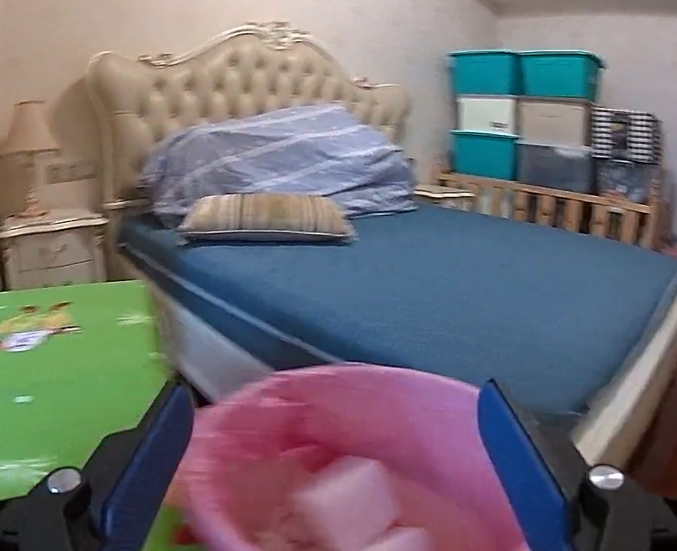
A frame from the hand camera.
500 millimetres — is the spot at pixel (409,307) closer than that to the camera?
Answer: No.
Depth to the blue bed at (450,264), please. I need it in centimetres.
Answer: About 129.1 centimetres.
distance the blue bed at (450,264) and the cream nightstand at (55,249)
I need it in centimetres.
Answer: Somewhere around 147.5 centimetres.
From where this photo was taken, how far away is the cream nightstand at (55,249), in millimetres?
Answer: Its depth is about 1580 millimetres.
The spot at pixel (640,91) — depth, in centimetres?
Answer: Looks like 293.3 centimetres.
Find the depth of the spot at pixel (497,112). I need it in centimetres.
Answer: Estimated at 312.3 centimetres.
